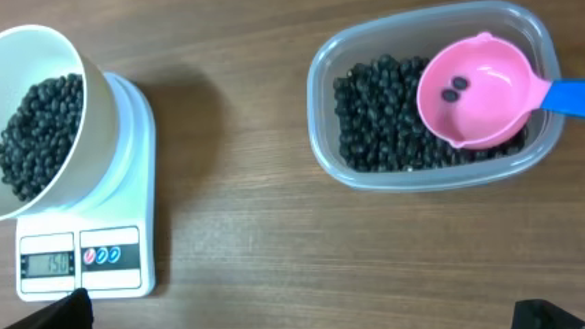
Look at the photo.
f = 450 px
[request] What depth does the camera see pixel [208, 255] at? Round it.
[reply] Close to 40 centimetres.
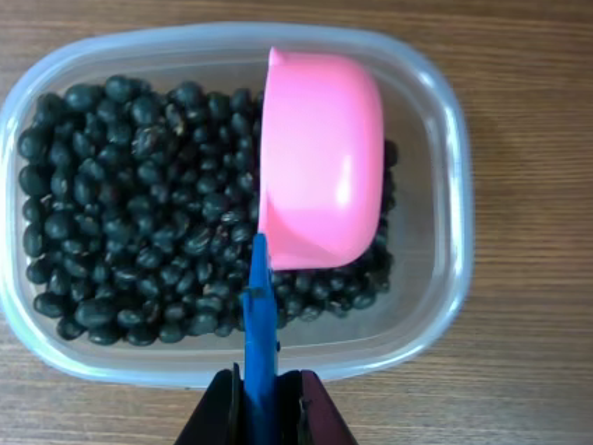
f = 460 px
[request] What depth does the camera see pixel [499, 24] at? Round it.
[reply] Close to 24 centimetres.
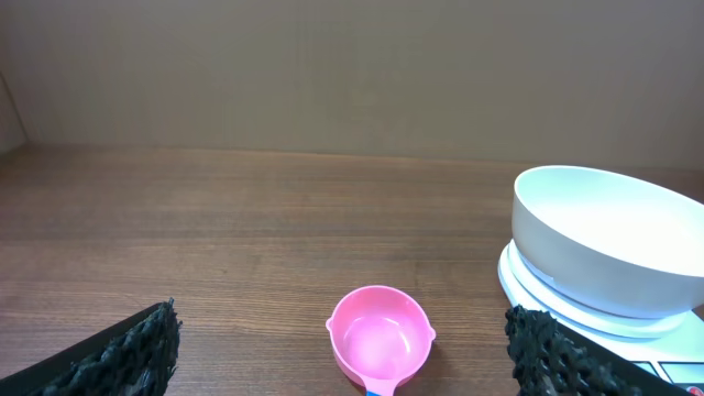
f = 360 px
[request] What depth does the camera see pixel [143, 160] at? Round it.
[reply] Close to 55 centimetres.
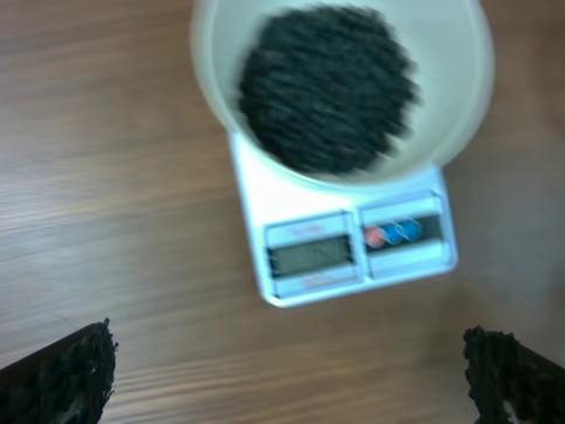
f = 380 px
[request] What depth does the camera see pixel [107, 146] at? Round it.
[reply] Close to 30 centimetres.
